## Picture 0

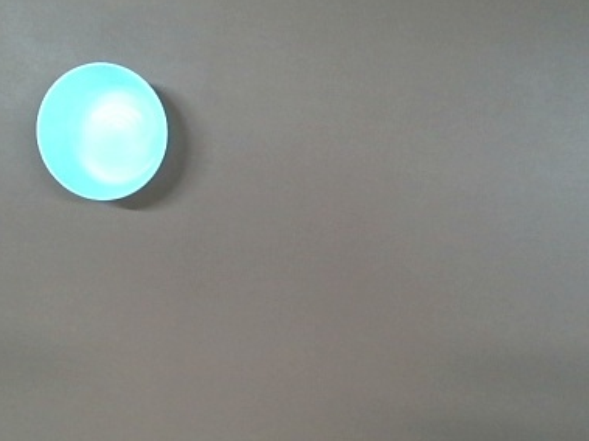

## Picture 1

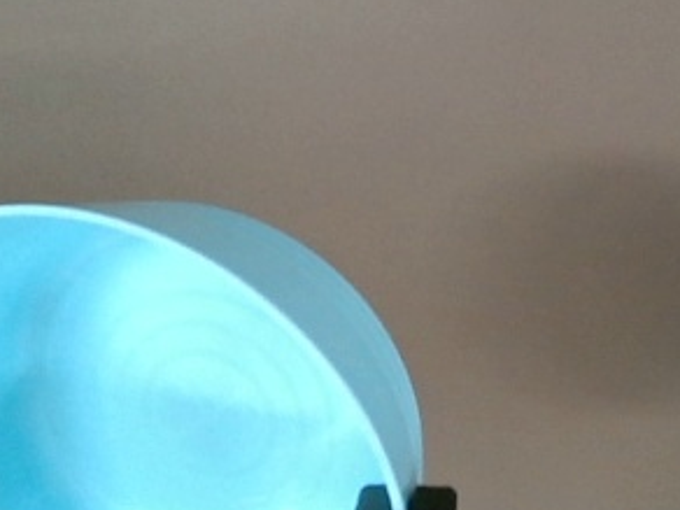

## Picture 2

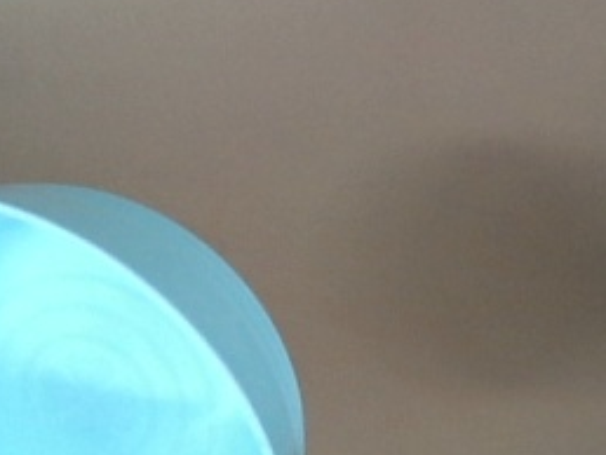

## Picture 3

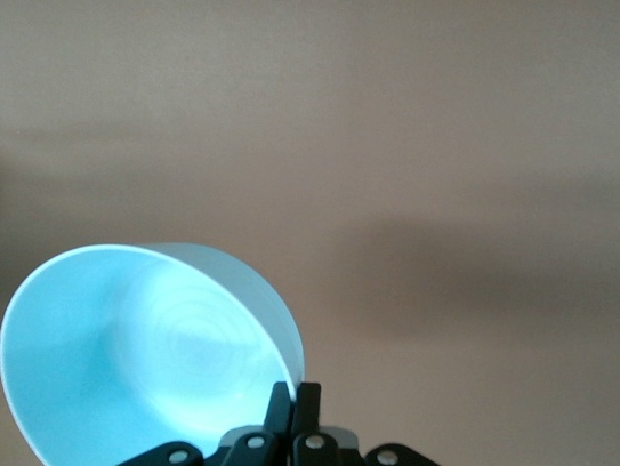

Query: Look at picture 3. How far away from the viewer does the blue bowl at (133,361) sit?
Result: 202 millimetres
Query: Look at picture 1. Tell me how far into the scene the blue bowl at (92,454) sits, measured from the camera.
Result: 213 millimetres
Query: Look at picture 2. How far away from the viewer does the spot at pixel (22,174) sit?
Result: 485 millimetres
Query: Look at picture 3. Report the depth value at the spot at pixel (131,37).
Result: 434 millimetres
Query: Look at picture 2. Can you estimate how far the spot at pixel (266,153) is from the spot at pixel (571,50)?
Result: 155 millimetres
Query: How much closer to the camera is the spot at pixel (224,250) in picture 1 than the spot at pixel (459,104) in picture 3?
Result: 239 millimetres
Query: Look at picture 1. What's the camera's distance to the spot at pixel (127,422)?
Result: 210 millimetres
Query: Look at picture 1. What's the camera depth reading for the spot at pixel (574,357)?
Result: 456 millimetres
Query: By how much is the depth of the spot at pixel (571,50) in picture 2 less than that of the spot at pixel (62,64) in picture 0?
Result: 160 millimetres
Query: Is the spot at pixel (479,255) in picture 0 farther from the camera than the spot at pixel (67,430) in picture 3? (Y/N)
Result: Y
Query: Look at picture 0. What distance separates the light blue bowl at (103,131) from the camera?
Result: 567 millimetres
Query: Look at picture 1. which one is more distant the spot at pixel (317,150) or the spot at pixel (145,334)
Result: the spot at pixel (317,150)
